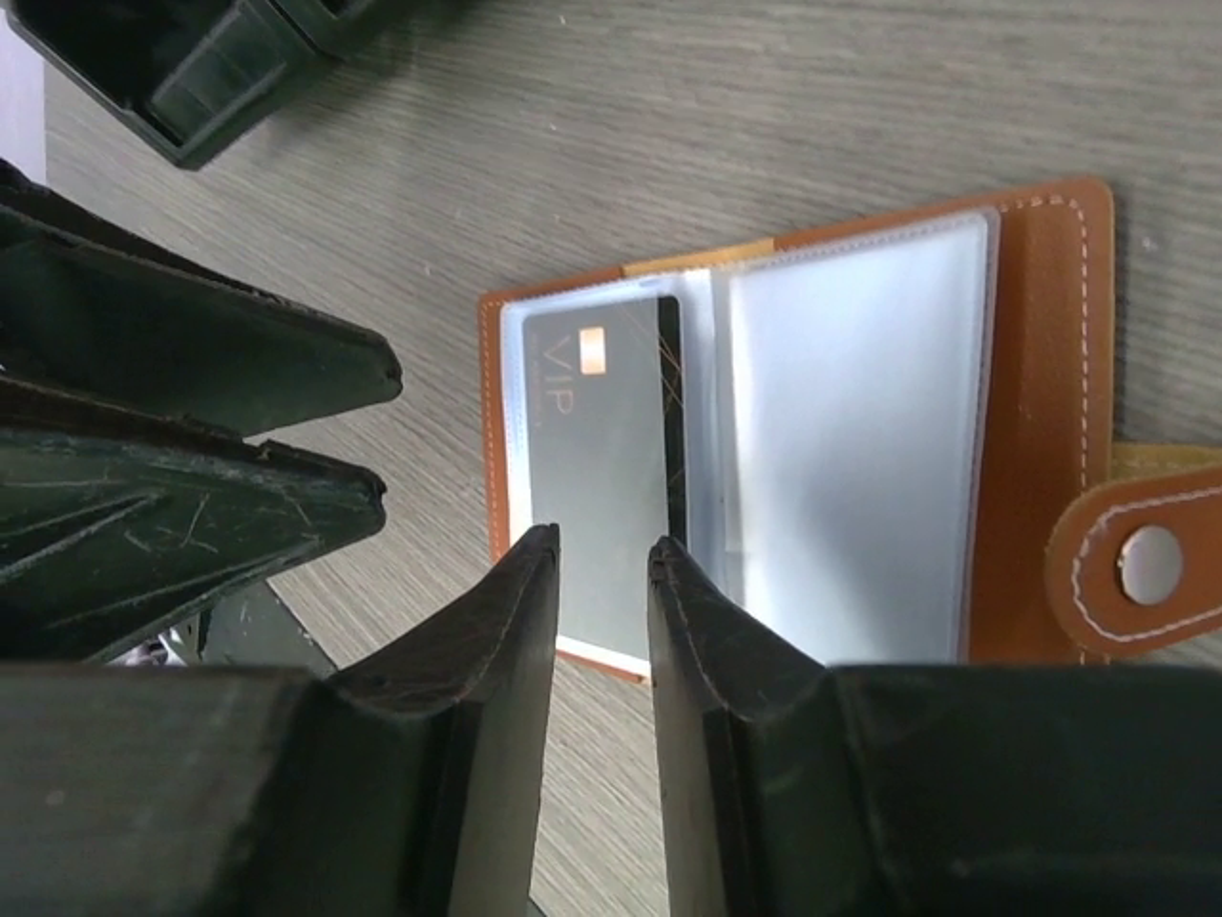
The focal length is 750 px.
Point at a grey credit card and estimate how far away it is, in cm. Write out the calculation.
Location: (604, 363)
Endpoints: (601, 306), (613, 650)
Size in the image = sqrt((613 - 601)^2 + (650 - 306)^2) = 344 px
Real size ≈ 8.4 cm
Depth = focal length * real size / size in the image = 750 * 8.4 / 344 = 18.3 cm
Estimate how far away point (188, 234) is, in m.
0.368
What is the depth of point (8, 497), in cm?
11.5
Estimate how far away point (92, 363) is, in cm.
15.7
